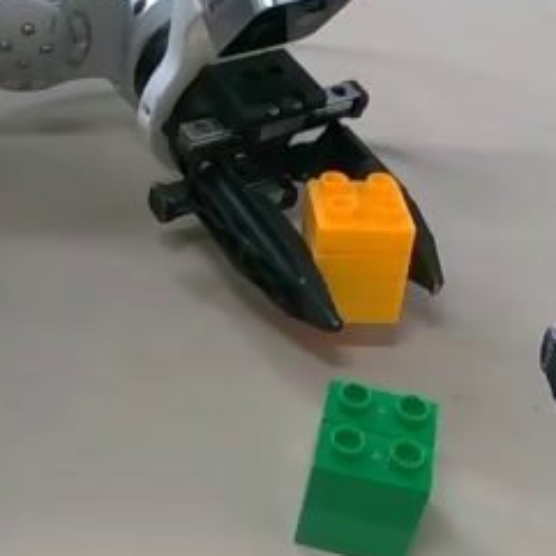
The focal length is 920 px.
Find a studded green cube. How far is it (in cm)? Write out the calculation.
Location: (370, 478)
Edge pixels: (315, 461), (429, 487)
Apparent size = sqrt((429 - 315)**2 + (487 - 461)**2) = 117 px
Physical size ~ 2.9 cm
Depth = focal length * physical size / apparent size = 920 * 2.9 / 117 = 22.8 cm
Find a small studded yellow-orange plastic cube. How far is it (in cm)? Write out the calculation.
Location: (361, 231)
Edge pixels: (361, 183), (361, 321)
Apparent size = 321 - 183 = 138 px
Physical size ~ 4.7 cm
Depth = focal length * physical size / apparent size = 920 * 4.7 / 138 = 31.3 cm
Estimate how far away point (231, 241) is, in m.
0.321
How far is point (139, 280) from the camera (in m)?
0.334
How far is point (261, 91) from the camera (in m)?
0.330
